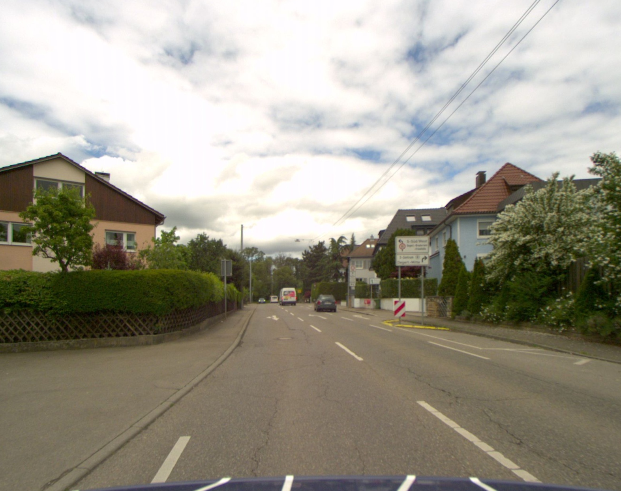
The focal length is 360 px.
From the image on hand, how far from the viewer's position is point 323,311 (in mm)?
29096

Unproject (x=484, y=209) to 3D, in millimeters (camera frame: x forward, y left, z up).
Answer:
(29068, -13222, 2498)

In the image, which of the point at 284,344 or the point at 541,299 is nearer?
the point at 284,344

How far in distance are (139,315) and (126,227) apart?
13182mm

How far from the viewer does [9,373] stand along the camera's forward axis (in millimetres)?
7401

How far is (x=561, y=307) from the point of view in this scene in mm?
12419

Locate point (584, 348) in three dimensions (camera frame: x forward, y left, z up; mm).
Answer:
(10365, -7752, -2962)

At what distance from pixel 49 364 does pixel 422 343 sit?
10615 millimetres

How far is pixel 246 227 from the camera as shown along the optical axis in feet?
120

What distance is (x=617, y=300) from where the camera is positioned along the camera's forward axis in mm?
11309

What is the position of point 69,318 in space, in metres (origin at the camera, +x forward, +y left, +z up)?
(10.11, 7.21, -2.17)

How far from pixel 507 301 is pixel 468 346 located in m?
4.64

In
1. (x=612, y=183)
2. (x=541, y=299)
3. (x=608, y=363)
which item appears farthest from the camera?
(x=541, y=299)

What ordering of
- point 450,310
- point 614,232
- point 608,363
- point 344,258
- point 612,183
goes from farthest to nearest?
point 344,258
point 450,310
point 612,183
point 614,232
point 608,363

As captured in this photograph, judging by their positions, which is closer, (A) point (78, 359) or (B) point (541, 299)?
(A) point (78, 359)

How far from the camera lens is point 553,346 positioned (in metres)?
10.7

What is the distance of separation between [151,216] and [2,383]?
53.7 feet

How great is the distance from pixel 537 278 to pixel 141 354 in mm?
13318

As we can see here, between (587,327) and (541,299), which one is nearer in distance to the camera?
(587,327)

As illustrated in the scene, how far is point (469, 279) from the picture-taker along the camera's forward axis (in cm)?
1828

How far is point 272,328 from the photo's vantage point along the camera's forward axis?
1702cm

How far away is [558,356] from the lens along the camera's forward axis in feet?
31.6

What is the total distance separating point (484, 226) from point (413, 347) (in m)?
21.6
